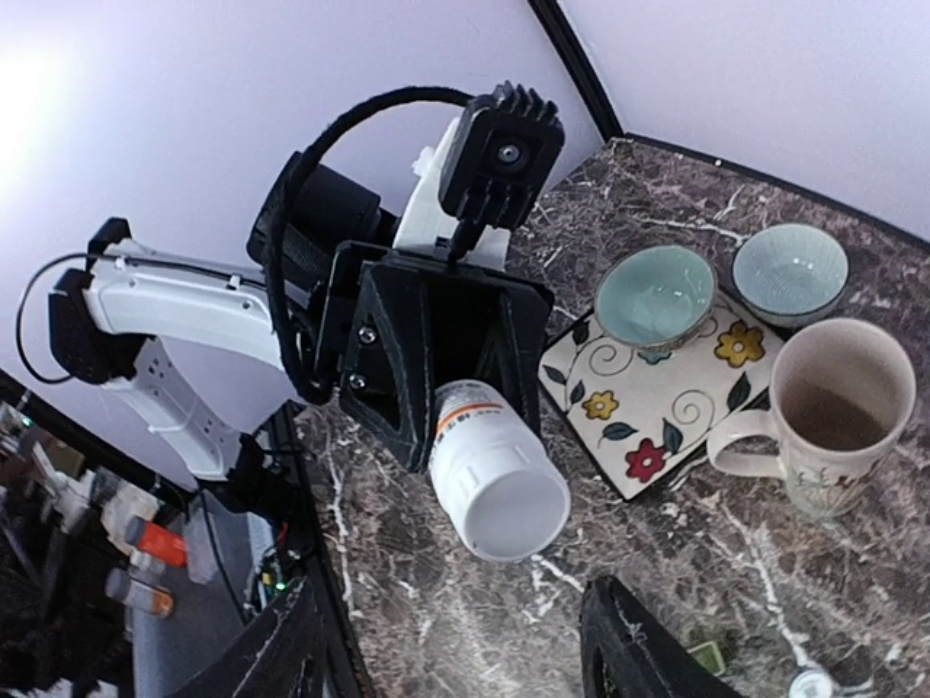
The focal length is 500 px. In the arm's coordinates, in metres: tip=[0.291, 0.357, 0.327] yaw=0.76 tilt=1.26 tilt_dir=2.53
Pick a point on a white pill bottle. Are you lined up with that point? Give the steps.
White pill bottle: pixel (504, 498)
Spot straight below the gripper: (683, 669)
Error right in the picture ≈ 0.009 m, after correcting for the viewing angle (in raw pixels, the point is left of the landing spot)
Error up in the picture ≈ 0.027 m
Picture right, in the arm's axes = (cos(yaw), sin(yaw)) = (cos(0.76), sin(0.76)) = (0.725, 0.689)
Picture up, in the arm's axes = (-sin(yaw), cos(yaw)) = (-0.689, 0.725)
Move = error right * picture right + error up * picture up = 0.009 * (0.725, 0.689) + 0.027 * (-0.689, 0.725) = (-0.012, 0.026) m
Goal = tip + move = (0.291, 0.357) + (-0.012, 0.026) = (0.279, 0.383) m
Length of the move = sqrt((-0.012)^2 + 0.026^2) = 0.029 m
Lined up (within 0.02 m)? 0.029 >= 0.02, so no
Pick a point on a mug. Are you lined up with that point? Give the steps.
Mug: pixel (844, 384)
Spot straight below the gripper: (683, 669)
Error right in the picture ≈ 0.168 m
Error up in the picture ≈ 0.138 m
Picture right, in the arm's axes = (cos(yaw), sin(yaw)) = (cos(0.76), sin(0.76)) = (0.725, 0.689)
Picture up, in the arm's axes = (-sin(yaw), cos(yaw)) = (-0.689, 0.725)
Move = error right * picture right + error up * picture up = 0.168 * (0.725, 0.689) + 0.138 * (-0.689, 0.725) = (0.027, 0.216) m
Goal = tip + move = (0.291, 0.357) + (0.027, 0.216) = (0.318, 0.573) m
Length of the move = sqrt(0.027^2 + 0.216^2) = 0.218 m
Lined up (within 0.02 m)? 0.218 >= 0.02, so no
